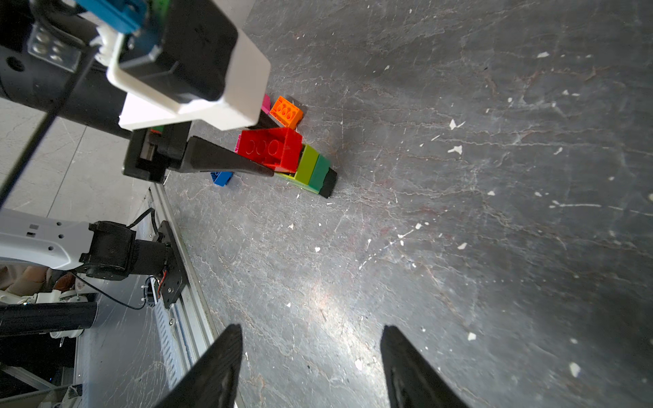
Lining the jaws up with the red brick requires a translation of 3.9cm left and 4.0cm up.
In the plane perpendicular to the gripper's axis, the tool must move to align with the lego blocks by 0.1cm left and 1.2cm up.
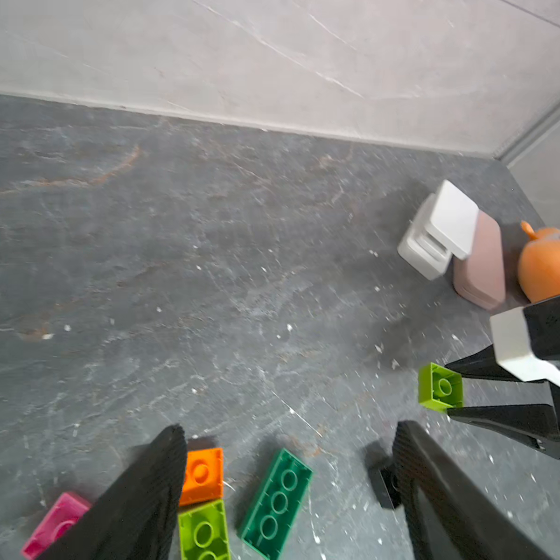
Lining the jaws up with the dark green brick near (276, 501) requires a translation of 1.1cm left and 17.9cm down.
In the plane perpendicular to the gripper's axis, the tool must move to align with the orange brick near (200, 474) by 7.1cm left and 15.6cm down.
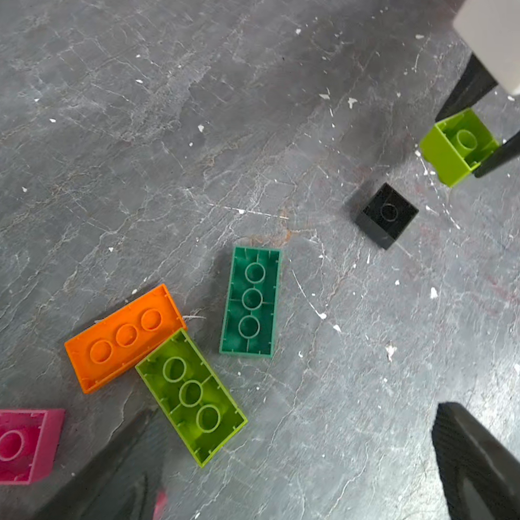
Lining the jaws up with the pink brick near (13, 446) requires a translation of 15.4cm left and 9.3cm down.
